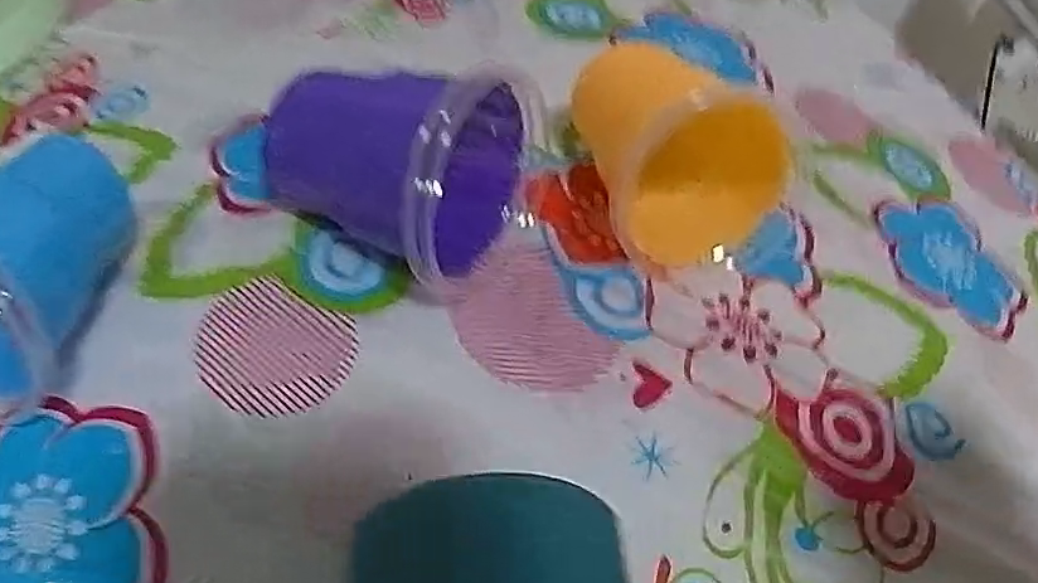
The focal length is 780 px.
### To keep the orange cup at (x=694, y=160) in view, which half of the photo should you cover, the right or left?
left

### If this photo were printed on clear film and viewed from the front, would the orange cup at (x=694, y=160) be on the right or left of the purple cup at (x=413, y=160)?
right

